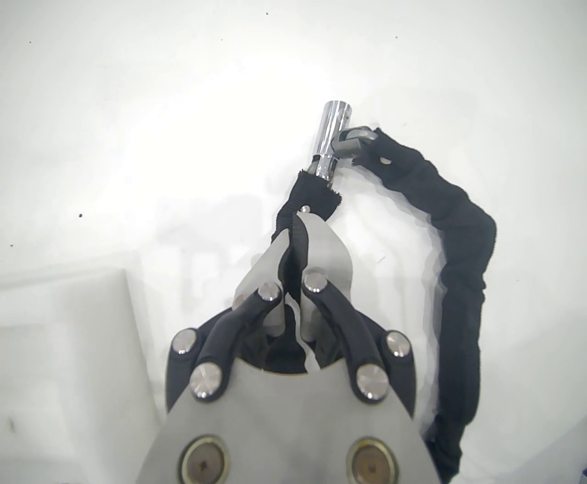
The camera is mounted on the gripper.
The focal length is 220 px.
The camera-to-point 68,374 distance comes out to 104 millimeters.
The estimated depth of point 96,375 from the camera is 112 millimeters.
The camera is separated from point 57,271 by 147 millimeters.
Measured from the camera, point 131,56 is 147 millimeters away.
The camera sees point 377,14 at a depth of 147 millimeters.
